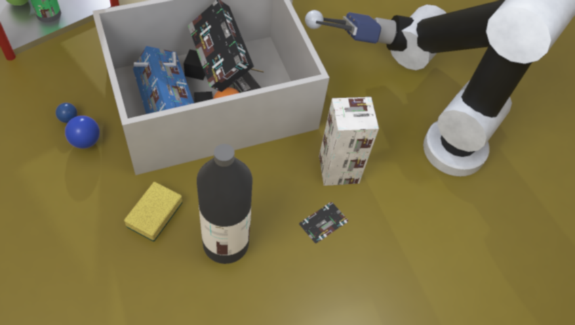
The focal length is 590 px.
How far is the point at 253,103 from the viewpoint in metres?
1.124

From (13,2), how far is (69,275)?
0.691 m

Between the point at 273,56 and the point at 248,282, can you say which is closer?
the point at 248,282

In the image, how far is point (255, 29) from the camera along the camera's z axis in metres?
1.378

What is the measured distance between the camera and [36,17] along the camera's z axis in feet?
4.492

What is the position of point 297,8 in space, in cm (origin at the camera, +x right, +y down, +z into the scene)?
(2.5, -39.0, 148.2)

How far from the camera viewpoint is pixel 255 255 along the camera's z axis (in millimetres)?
1108

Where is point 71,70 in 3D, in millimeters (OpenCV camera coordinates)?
(-485, -206, 1314)

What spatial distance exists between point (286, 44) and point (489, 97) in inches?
18.37

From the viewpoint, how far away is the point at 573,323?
1.086 m

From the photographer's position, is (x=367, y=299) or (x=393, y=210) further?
(x=393, y=210)

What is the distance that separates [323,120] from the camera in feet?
4.247

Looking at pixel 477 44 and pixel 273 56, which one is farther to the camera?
pixel 273 56

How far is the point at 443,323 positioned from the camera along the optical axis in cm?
106.6

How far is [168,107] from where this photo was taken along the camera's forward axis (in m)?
1.159

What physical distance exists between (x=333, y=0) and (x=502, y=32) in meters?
0.650

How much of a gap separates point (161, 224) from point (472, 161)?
0.646 meters
